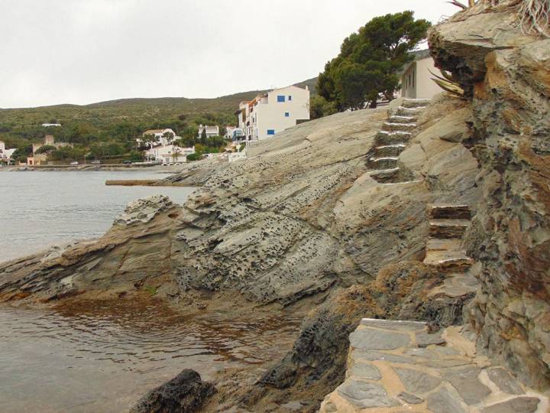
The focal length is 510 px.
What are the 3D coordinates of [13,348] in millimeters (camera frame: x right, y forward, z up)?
(-5272, 10344, -2855)

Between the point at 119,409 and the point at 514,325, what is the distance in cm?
587

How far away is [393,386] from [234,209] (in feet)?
30.5

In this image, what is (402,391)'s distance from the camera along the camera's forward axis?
167 inches

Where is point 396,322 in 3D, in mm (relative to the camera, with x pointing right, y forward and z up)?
(1361, 5770, -1301)

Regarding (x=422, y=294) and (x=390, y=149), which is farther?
(x=390, y=149)

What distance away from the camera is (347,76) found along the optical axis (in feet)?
105

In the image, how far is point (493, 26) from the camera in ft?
16.2

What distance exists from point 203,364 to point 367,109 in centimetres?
950

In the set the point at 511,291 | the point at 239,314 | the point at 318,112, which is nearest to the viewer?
the point at 511,291

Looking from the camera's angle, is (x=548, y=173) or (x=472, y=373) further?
(x=472, y=373)

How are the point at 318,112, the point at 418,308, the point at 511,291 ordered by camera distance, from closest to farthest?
the point at 511,291, the point at 418,308, the point at 318,112

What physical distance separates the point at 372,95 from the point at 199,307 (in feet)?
81.7

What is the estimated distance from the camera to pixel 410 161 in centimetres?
1160

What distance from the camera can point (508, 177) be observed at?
424 centimetres

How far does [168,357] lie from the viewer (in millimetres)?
9414

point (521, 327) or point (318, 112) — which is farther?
point (318, 112)

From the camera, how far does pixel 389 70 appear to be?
3419cm

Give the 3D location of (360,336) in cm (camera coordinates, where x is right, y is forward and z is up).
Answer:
(91, 542, -138)

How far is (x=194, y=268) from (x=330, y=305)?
21.7 feet

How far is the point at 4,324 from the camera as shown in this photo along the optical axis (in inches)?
462

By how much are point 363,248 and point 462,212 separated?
273 cm

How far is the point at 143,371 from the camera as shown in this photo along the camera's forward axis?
890 cm
